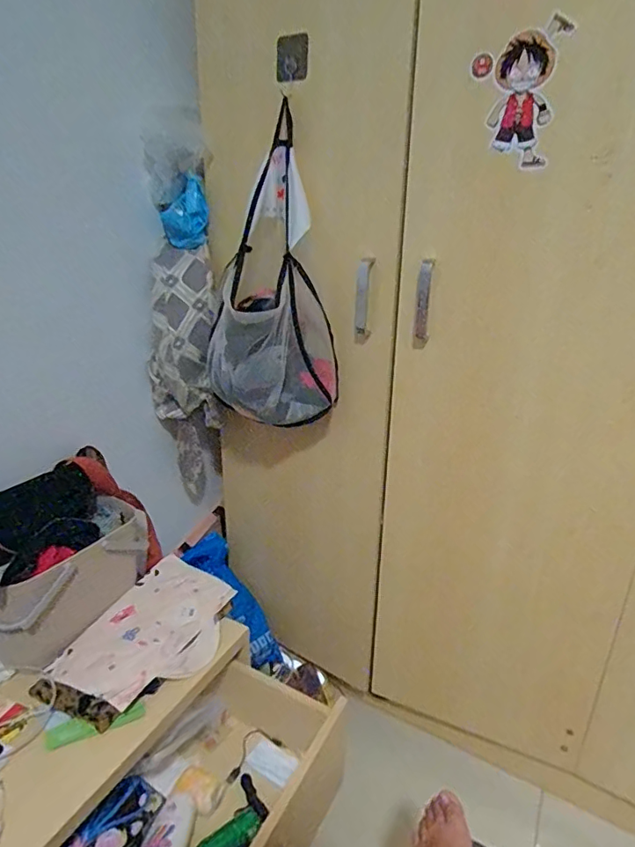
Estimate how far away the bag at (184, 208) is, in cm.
101.4
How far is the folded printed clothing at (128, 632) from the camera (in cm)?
82.9
